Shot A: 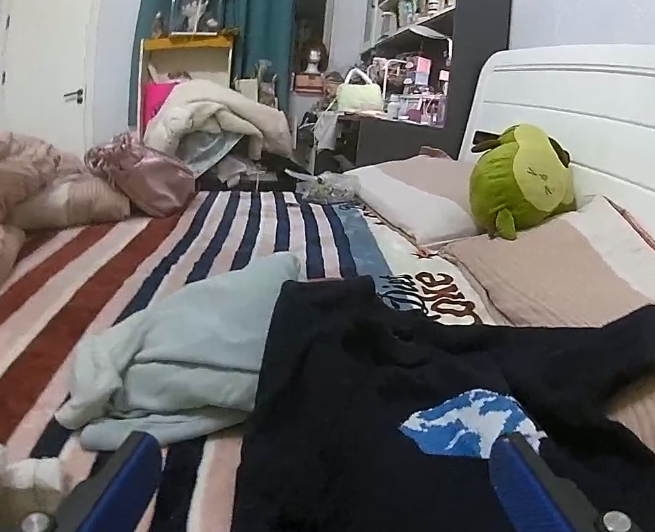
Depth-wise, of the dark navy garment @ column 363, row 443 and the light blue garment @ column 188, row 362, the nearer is the dark navy garment.
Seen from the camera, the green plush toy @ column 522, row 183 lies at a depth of 29.7 inches.
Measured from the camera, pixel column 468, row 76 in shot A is 56.6 inches away.
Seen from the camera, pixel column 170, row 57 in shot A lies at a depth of 95.6 inches.
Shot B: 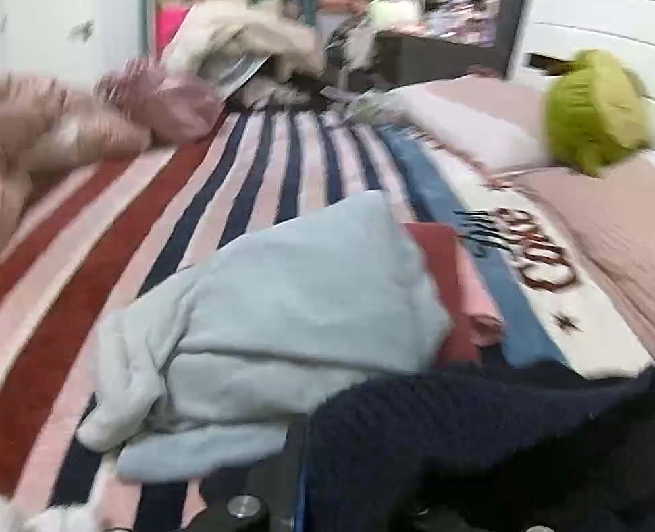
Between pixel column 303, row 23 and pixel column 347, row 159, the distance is 81.5 inches.
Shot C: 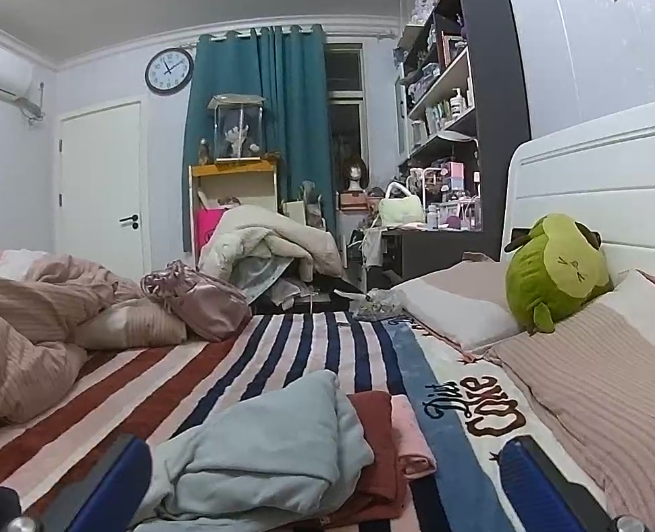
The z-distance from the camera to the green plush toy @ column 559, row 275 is 29.5 inches.
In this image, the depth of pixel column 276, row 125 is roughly 115.2 inches.
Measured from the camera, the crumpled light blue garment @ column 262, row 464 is 14.3 inches away.
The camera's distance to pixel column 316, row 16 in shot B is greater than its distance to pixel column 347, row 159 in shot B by 62.8 inches.
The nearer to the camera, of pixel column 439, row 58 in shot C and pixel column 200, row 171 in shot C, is pixel column 439, row 58 in shot C.
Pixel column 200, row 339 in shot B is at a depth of 11.2 inches.
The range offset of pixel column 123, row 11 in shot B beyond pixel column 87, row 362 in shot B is 73.9 inches.
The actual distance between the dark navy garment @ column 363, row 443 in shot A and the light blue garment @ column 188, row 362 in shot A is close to 6.9 inches.
